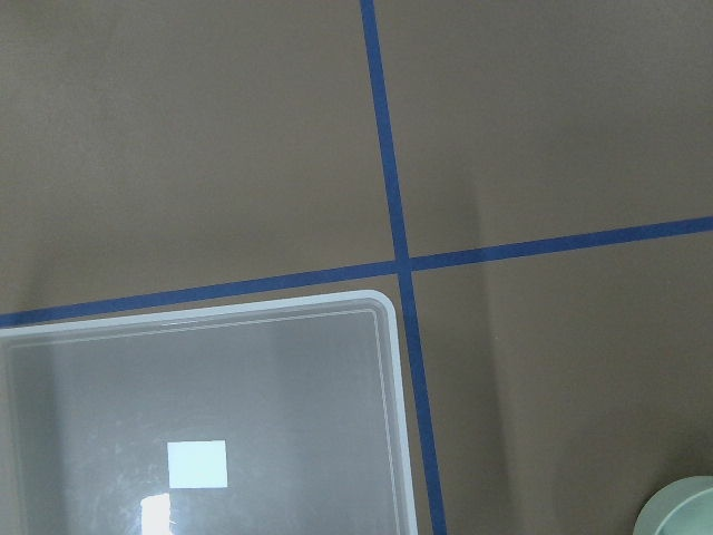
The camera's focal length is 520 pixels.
camera range to pixel x=166, y=136:
39.0 cm
camera range to pixel x=44, y=354:
39.4 cm
camera-to-pixel x=89, y=79 distance:
39.7 cm
estimated depth of pixel x=78, y=50:
39.8 cm
